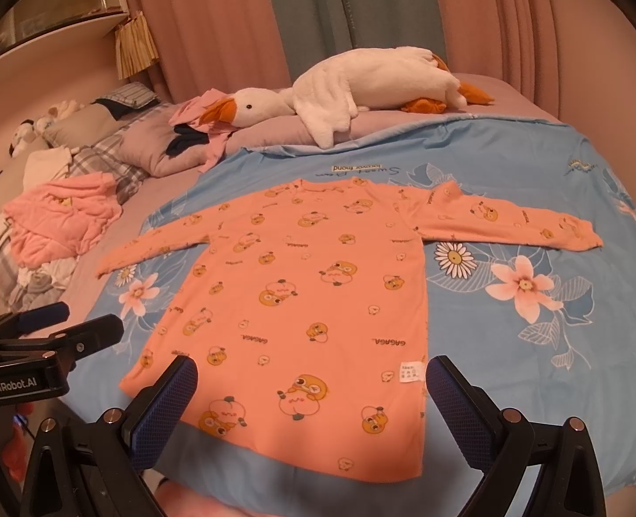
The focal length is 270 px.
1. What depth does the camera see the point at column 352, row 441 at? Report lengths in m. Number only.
0.191
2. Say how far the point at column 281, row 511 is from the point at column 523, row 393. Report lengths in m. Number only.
0.246
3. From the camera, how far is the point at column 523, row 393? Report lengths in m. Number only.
0.179
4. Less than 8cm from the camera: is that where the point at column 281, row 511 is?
no
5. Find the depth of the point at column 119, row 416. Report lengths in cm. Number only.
5.7
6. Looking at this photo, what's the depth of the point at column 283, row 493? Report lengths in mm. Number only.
164
